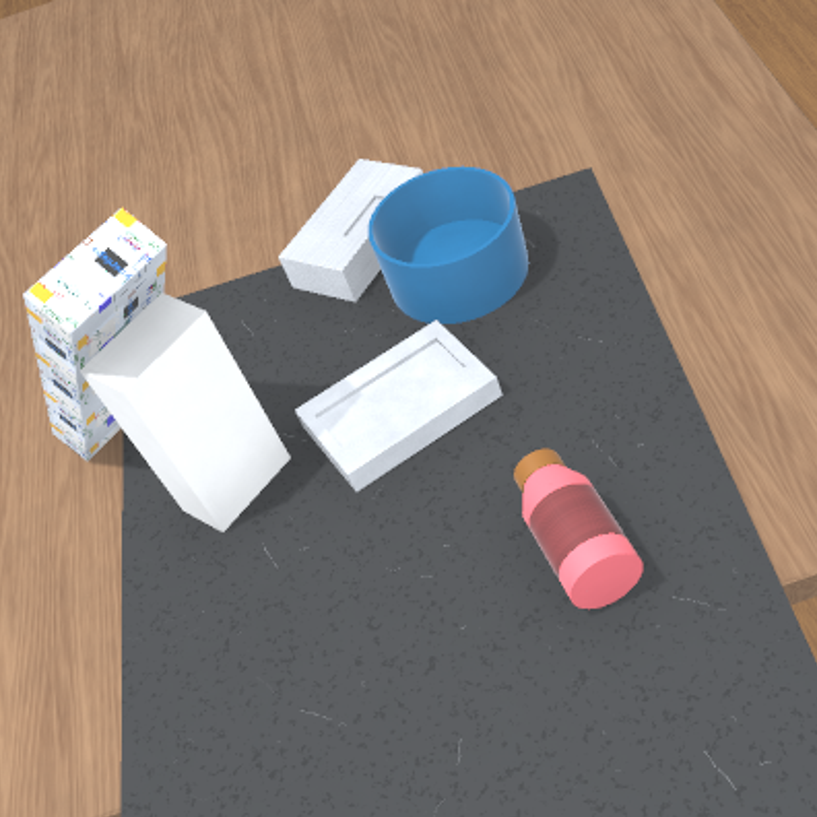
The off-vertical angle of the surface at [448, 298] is 1 degree.
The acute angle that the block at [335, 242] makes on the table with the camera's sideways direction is 59 degrees.
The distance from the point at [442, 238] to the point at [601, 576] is 13.5 inches.
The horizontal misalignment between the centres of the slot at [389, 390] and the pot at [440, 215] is 5.2 inches.
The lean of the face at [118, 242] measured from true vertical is 54 degrees.
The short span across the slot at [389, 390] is 1.5 inches.
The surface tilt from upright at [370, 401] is 89 degrees.
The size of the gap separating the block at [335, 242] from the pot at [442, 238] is 0.4 inches.
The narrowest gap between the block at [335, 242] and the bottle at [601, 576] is 9.3 inches.
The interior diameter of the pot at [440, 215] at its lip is 3.9 inches.
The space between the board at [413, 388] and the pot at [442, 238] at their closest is 0.5 inches.
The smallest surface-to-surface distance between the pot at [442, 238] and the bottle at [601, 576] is 6.4 inches.
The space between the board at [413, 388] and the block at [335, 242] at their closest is 3.2 inches.
